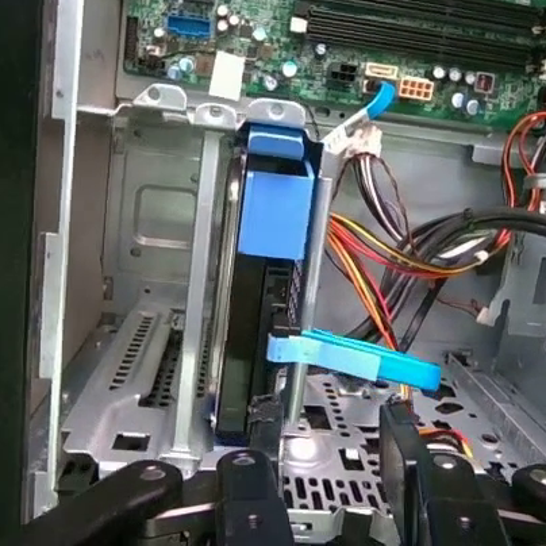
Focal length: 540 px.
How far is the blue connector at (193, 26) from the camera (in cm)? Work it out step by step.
Physical span ≈ 2.4 cm
Edges: (166, 23), (212, 29)
Apparent span = √((212 − 166)² + (29 − 23)²) = 46 px
Distance from the camera = focal length × physical span / apparent span = 540 × 2.4 / 46 = 28.2 cm
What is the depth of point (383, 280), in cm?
28.4
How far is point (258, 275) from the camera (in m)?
0.17
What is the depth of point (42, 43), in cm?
13.8
